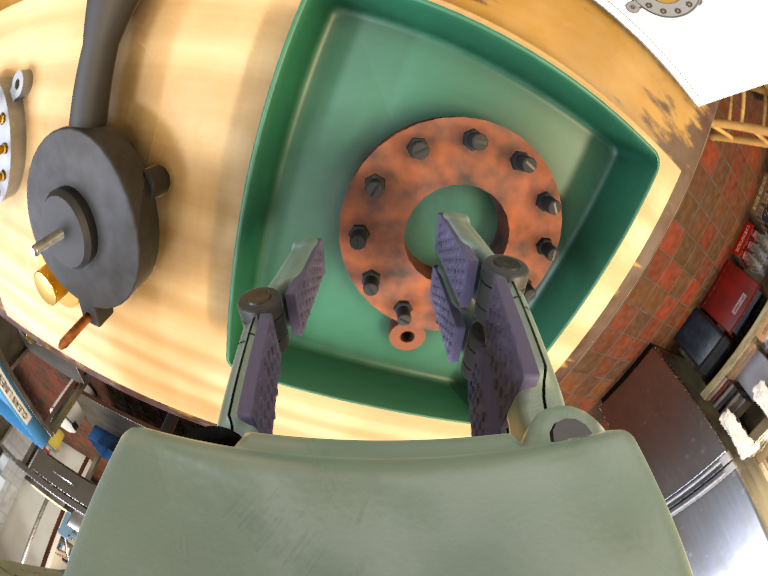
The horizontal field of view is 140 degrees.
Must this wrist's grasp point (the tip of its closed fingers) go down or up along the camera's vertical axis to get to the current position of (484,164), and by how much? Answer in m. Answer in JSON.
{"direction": "up", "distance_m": 0.057}

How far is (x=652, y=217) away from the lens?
182mm

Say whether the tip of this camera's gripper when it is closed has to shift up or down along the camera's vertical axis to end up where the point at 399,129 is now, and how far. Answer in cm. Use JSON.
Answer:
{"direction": "up", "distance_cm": 7.8}

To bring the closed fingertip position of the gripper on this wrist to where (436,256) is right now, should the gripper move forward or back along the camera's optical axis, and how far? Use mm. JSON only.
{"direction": "forward", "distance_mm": 66}

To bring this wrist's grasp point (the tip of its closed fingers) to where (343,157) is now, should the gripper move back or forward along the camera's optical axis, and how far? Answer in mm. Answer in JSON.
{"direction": "forward", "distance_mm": 33}

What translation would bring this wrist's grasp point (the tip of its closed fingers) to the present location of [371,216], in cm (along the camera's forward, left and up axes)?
(3.1, 0.4, 3.1)

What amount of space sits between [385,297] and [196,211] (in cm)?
13.7

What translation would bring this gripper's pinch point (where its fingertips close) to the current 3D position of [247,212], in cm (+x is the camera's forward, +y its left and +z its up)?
(1.0, 6.4, 3.1)

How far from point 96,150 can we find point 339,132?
0.479 feet

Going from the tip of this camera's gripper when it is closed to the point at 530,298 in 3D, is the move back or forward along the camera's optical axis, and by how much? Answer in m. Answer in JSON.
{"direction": "forward", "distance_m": 0.043}

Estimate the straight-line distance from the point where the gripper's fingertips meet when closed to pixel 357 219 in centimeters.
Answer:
4.5

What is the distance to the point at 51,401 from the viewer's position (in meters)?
1.749

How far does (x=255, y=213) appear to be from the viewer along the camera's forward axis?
0.509 feet

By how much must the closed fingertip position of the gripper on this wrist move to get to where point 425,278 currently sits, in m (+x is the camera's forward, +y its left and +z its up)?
(0.051, -0.026, 0.000)

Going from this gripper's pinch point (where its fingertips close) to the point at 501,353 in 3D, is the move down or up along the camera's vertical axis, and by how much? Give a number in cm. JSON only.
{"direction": "down", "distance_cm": 2.1}

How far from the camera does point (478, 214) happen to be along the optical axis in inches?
7.14

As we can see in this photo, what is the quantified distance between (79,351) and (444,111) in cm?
45.4

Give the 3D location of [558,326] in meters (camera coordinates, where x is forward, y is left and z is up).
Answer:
(0.182, -0.113, -0.025)

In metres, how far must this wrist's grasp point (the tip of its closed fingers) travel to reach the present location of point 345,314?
0.095

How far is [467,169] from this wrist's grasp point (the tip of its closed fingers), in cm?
7.2
